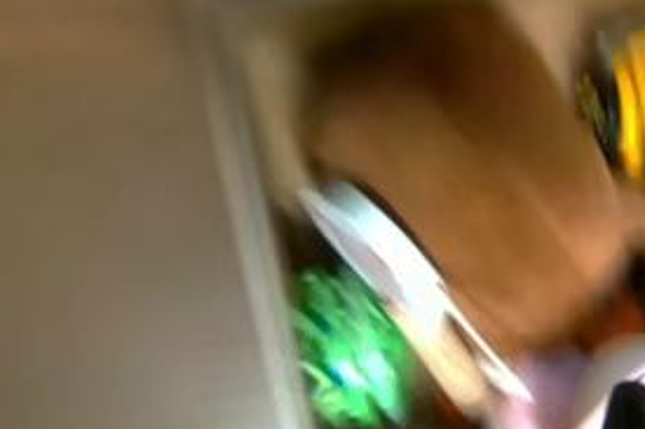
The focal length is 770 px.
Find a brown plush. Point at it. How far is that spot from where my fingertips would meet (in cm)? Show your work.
Where the fingertips would meet: at (273, 423), depth ≈ 9.5 cm
Brown plush: at (444, 125), depth ≈ 19.8 cm
Ahead = object depth - fingertip depth = 19.8 - 9.5 = 10.3 cm
Right of the fingertips ≈ 4.3 cm
Down from the fingertips ≈ -4.1 cm
Distance = √(ahead² + right² + down²) = √(10.3² + 4.3² + (-4.1)²) = 11.9 cm
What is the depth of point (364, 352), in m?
0.232
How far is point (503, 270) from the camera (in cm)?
20.7
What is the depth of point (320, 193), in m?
0.211
